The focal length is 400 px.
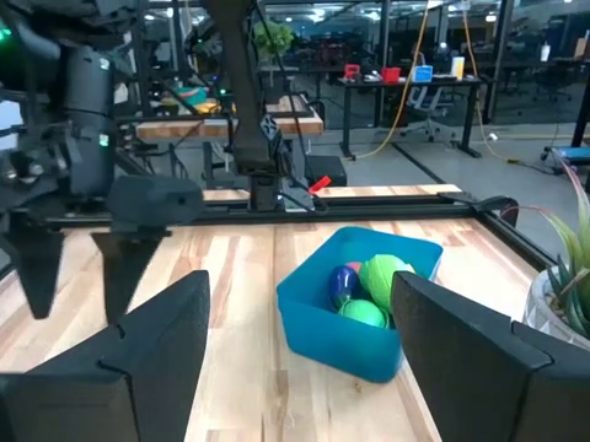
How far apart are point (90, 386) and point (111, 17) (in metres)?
0.300

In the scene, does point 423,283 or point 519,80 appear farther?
point 519,80

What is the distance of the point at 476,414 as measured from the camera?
7.4 cm

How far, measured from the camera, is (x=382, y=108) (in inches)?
167.98

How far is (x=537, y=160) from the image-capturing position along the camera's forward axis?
3768 mm

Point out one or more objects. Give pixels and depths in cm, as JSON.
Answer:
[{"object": "tupperware", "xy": [337, 344], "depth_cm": 36.1}]

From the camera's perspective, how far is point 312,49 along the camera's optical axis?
13.037 ft

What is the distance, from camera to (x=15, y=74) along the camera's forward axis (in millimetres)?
224

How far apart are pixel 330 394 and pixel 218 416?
0.318ft

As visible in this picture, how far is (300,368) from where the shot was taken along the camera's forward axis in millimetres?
379

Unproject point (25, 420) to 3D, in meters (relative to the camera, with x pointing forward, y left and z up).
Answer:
(0.034, 0.024, -0.018)

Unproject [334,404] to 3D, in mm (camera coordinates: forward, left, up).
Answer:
(341, -33, -155)

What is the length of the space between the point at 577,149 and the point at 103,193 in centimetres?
416.5

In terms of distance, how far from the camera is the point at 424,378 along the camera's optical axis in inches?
3.58

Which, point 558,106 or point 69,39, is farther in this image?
point 558,106

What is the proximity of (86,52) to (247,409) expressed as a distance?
0.302 metres

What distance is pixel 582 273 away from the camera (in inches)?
9.61

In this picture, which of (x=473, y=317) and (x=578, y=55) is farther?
(x=578, y=55)
